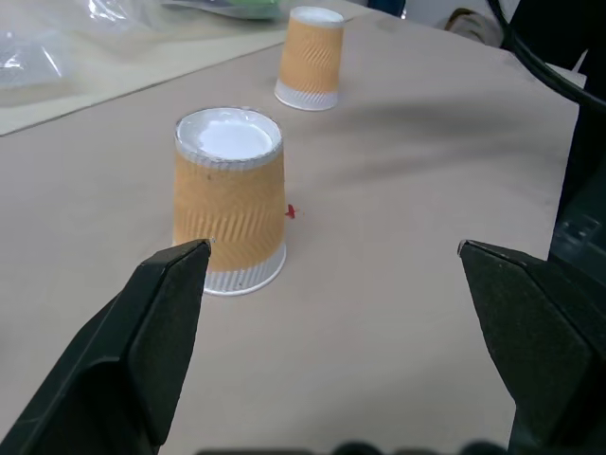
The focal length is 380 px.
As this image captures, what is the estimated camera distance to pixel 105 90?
34.8 centimetres

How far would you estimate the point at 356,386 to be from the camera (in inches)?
6.97

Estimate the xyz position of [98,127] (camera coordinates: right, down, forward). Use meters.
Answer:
(-0.169, -0.083, 0.306)

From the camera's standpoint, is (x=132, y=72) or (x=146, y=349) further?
(x=132, y=72)

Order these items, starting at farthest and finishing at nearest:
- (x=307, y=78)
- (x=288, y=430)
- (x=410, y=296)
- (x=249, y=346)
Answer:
1. (x=307, y=78)
2. (x=410, y=296)
3. (x=249, y=346)
4. (x=288, y=430)

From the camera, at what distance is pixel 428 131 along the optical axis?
0.384 meters

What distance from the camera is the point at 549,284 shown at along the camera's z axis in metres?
0.072

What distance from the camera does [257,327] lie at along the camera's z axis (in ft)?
0.637

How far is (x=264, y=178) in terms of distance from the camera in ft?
0.582

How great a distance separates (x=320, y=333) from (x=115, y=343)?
147 millimetres

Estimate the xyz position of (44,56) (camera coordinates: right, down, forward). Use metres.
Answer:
(-0.245, -0.163, 0.350)

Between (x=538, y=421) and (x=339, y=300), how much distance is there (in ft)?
0.481

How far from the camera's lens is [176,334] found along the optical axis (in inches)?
3.01

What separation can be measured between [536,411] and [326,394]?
11.4 centimetres

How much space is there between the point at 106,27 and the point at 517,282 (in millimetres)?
512

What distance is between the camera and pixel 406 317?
212mm

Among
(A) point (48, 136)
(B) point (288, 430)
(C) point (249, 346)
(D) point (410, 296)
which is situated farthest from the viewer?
(A) point (48, 136)

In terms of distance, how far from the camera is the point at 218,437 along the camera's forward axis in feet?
0.495

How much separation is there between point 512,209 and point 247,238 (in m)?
0.231

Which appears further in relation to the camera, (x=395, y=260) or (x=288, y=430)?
(x=395, y=260)

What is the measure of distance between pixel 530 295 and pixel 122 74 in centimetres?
41.4

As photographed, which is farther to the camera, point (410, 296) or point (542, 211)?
point (542, 211)

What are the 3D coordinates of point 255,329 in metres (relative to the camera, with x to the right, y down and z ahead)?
(-0.025, 0.052, 0.193)
